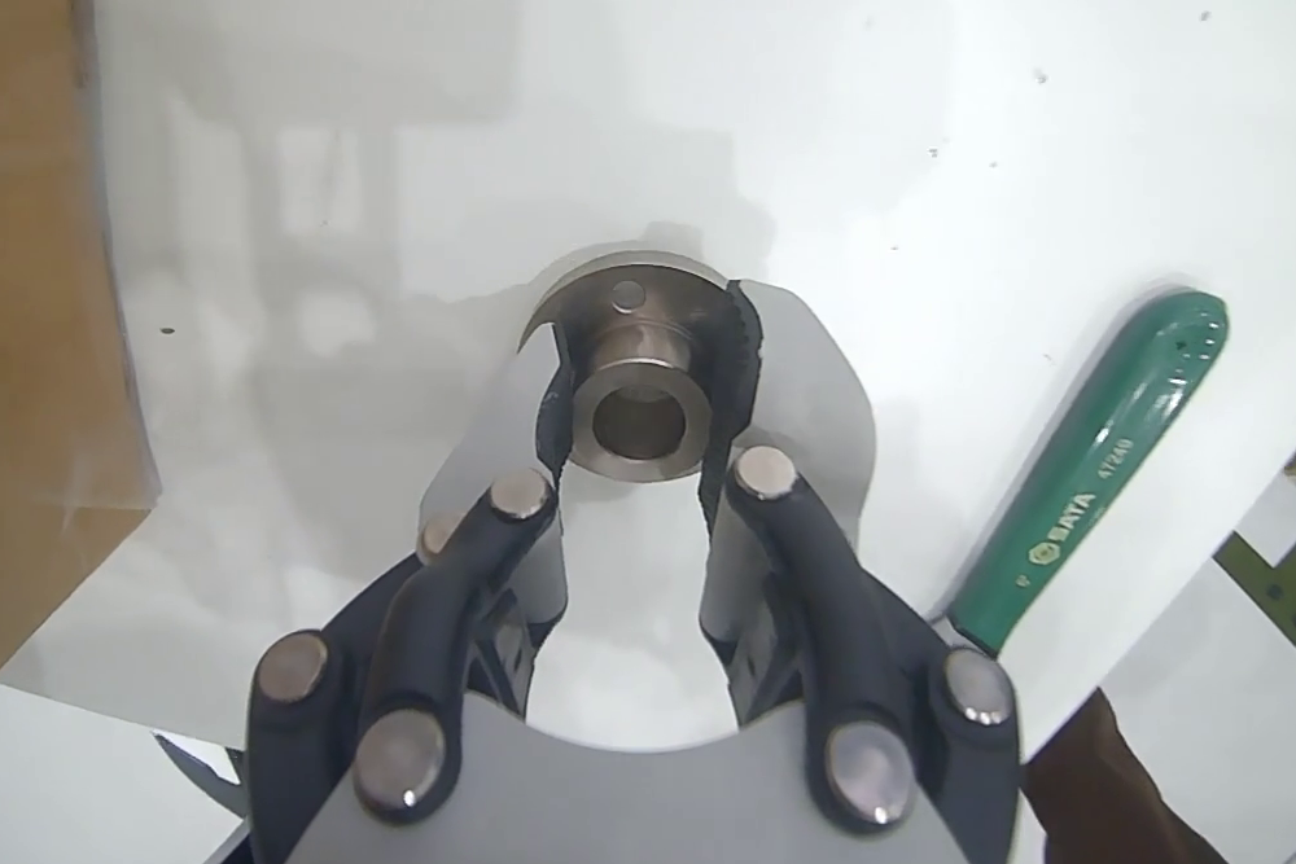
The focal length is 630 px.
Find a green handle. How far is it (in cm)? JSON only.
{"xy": [1165, 350], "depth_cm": 13.0}
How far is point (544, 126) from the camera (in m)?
0.126
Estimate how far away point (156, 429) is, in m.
0.168
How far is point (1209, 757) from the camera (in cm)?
121.6
